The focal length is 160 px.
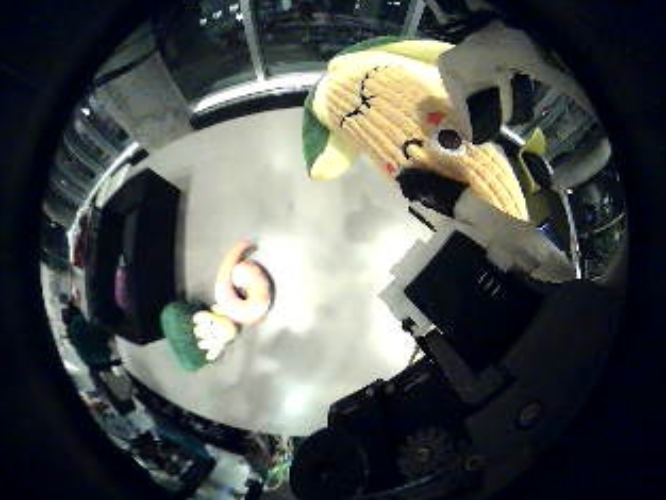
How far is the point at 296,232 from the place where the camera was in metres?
0.33

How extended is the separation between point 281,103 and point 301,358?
1582 millimetres

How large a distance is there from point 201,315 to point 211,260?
0.12 meters

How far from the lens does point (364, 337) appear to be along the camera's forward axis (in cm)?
30.2

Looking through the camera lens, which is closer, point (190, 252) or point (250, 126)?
point (190, 252)

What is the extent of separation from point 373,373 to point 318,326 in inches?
6.42

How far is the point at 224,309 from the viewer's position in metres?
0.26

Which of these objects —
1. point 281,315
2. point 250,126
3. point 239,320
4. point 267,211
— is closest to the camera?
point 239,320

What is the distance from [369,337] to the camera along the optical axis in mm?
302

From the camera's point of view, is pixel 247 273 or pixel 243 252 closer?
pixel 247 273

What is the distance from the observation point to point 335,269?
322 millimetres

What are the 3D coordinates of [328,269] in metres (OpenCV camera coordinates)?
(-0.009, 0.039, 0.321)

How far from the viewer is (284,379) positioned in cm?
27.6

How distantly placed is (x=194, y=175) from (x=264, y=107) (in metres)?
1.11

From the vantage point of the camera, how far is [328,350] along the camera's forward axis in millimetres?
294

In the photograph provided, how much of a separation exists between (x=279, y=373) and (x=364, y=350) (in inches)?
7.35

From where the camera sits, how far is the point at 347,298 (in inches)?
12.34

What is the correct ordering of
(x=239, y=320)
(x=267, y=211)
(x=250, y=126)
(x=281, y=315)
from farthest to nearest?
(x=250, y=126), (x=267, y=211), (x=281, y=315), (x=239, y=320)

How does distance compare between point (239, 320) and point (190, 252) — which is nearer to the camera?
point (239, 320)

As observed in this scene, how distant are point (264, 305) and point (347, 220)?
0.779ft

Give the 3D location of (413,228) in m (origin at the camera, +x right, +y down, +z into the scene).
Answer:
(0.186, -0.048, 0.344)

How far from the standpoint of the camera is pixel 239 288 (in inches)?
11.98

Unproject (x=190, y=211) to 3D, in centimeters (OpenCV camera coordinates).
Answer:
(-37.5, -9.8, 32.6)
